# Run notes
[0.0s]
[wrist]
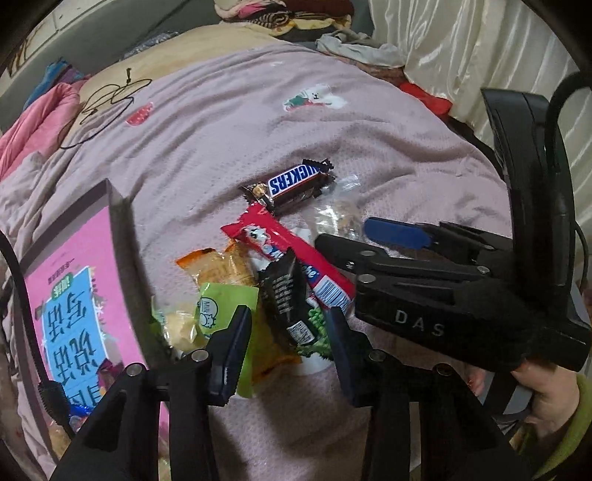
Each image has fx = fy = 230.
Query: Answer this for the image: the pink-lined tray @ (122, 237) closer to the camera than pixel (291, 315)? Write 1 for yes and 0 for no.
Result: 0
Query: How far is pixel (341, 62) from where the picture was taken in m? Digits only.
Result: 0.378
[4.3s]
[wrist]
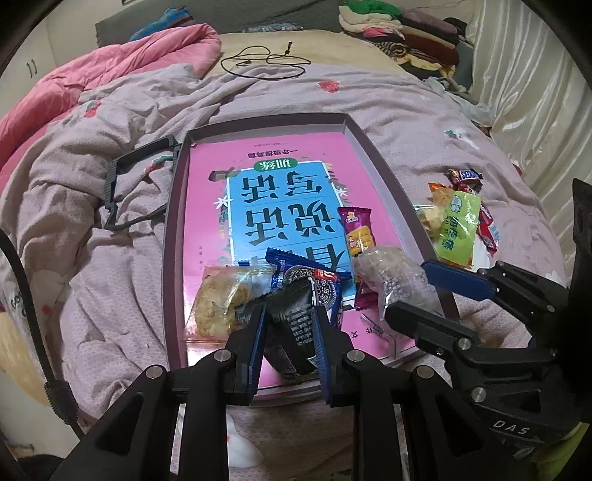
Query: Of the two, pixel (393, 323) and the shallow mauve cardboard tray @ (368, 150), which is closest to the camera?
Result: pixel (393, 323)
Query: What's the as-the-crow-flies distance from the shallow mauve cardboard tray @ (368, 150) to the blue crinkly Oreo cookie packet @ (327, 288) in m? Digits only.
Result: 0.191
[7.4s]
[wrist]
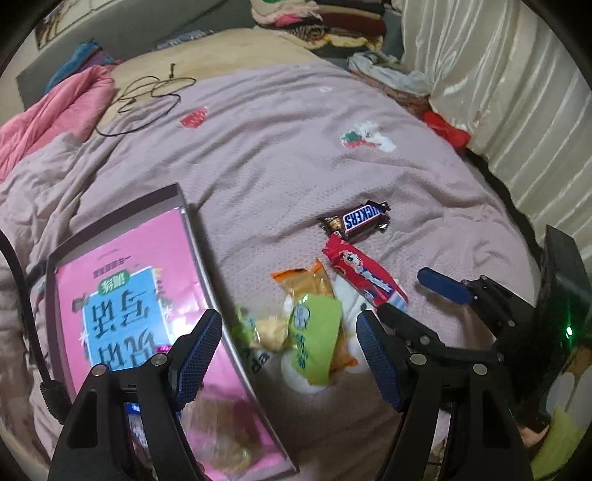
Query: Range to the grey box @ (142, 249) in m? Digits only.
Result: 0.214
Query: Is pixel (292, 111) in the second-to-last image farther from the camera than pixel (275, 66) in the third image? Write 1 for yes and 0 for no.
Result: 0
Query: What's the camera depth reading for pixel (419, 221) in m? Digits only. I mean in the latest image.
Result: 0.253
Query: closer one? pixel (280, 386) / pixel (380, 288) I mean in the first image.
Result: pixel (380, 288)
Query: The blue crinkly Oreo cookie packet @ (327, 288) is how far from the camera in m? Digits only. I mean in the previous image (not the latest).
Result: 0.164
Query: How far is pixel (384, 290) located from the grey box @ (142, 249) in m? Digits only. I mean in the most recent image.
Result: 0.251
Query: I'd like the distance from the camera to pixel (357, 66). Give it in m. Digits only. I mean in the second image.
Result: 0.540
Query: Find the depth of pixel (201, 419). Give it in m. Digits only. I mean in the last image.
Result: 0.118
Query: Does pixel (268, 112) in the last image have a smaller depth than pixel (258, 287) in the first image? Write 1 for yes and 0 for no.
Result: 0
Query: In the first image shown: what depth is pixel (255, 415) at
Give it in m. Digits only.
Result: 0.131
